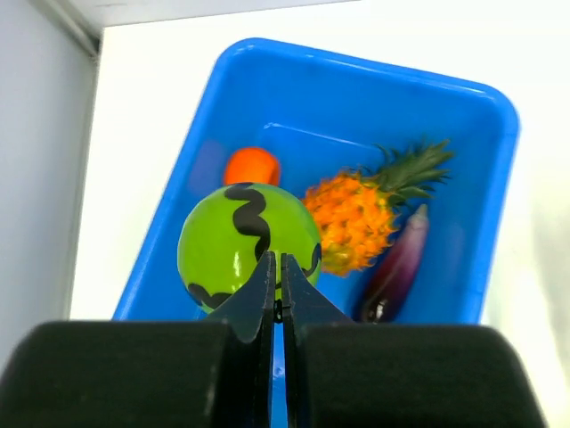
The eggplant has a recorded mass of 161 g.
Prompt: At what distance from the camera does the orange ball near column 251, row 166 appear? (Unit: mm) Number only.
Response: 389

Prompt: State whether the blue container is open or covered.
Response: The blue container is open at the top.

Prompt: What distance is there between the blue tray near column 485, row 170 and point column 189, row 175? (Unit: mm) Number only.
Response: 284

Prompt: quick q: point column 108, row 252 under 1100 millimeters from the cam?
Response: yes

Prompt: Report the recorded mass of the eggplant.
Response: The eggplant's recorded mass is 161 g.

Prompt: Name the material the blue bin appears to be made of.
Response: Smooth plastic

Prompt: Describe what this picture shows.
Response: A black two-fingered gripper is over a blue bin holding a round green item with dark stripes, a pineapple, an eggplant and a small orange-red object, on a white surface.

